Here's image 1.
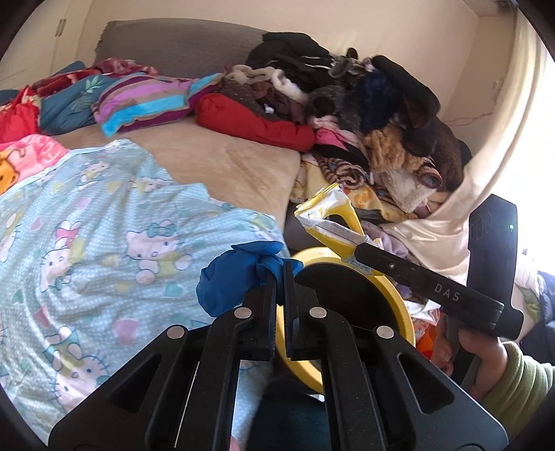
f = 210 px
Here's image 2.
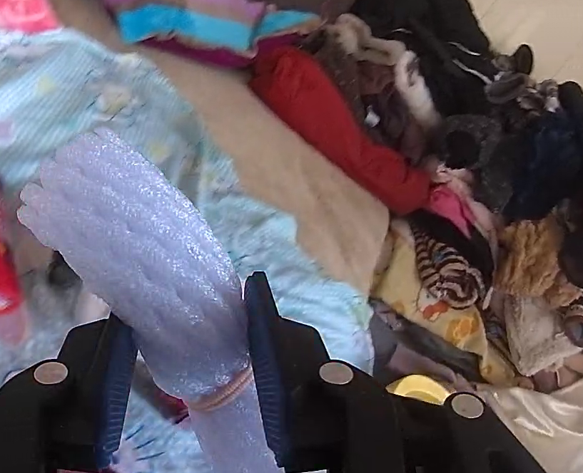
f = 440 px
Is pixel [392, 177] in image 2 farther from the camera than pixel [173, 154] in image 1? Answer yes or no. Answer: yes
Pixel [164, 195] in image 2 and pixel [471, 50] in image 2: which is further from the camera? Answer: pixel [471, 50] in image 2
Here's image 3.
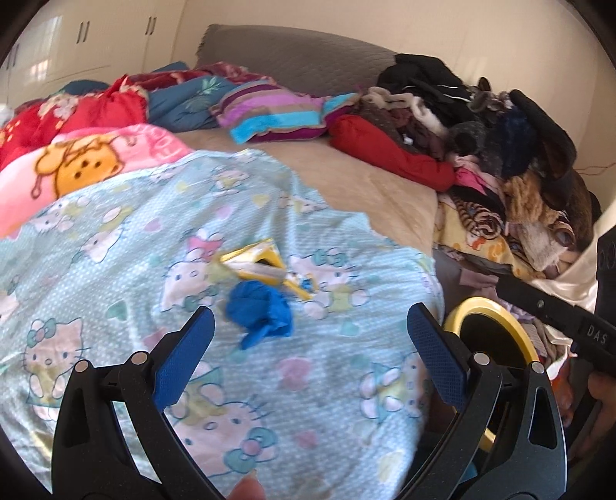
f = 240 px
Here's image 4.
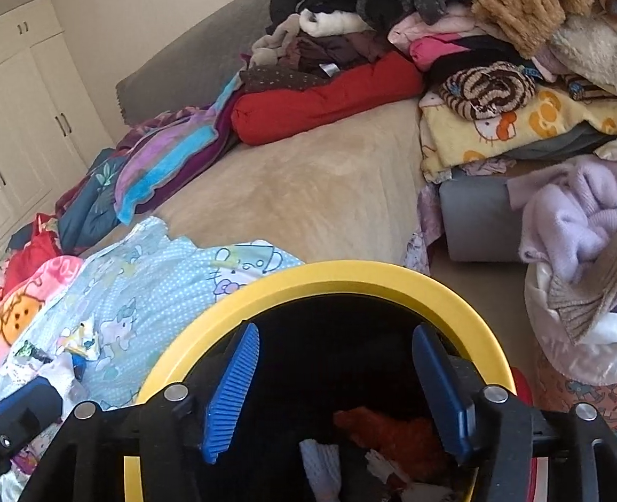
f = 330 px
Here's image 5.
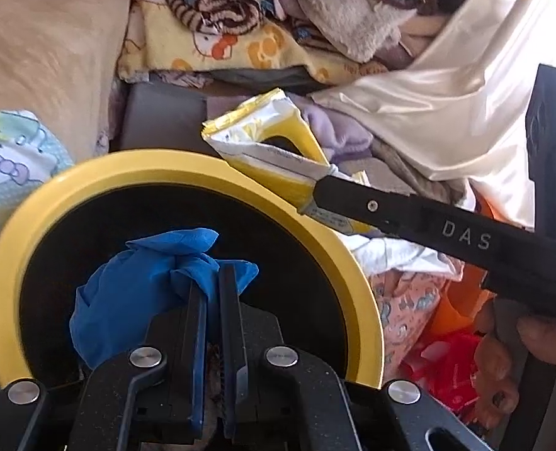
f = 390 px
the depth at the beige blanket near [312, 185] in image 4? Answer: 20.1 in
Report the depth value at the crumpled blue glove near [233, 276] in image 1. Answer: 5.0 in
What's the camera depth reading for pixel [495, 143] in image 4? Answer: 23.3 in
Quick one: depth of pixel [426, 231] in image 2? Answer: 43.1 in
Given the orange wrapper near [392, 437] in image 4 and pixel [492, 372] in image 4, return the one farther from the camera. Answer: the orange wrapper near [392, 437] in image 4
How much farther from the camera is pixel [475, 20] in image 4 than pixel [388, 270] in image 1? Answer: 13.7 in
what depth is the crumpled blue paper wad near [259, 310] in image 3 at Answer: 8.4 in
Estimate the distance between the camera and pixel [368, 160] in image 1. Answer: 33.4 in
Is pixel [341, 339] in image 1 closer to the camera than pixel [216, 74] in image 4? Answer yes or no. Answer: yes
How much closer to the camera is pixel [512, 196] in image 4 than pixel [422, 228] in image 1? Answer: 7.9 in
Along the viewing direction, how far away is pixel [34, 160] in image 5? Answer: 11.4 in
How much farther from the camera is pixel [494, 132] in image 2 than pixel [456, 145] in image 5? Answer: 10.1 in
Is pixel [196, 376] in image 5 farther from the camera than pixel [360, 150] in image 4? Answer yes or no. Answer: no
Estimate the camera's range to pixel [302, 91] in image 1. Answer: 33.1 in
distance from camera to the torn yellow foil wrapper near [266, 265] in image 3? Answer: 10.6 in
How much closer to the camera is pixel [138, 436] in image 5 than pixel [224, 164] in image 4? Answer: 30.3 in
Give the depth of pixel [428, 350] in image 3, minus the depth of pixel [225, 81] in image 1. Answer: -25.2 in
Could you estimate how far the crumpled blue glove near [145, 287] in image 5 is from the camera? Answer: 4.8 in
